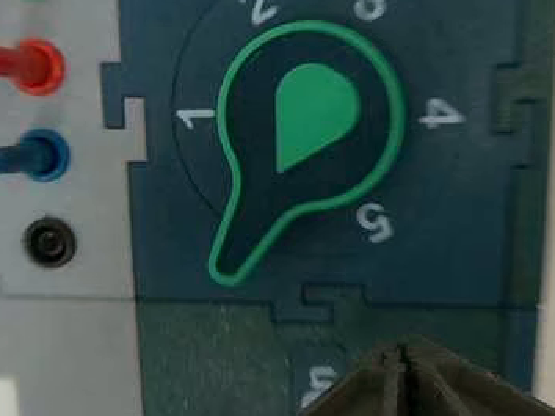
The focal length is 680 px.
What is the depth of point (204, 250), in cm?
18.1
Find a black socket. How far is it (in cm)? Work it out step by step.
Pixel: (47, 239)
Edge pixels: (39, 220), (62, 266)
Apparent span = √((62 − 39)² + (266 − 220)²) = 51 px
Physical span ≈ 1.4 cm
Depth = focal length × physical span ÷ apparent span = 680 × 1.4 ÷ 51 = 18.7 cm
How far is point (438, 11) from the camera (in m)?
0.165
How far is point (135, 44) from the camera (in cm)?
16.9
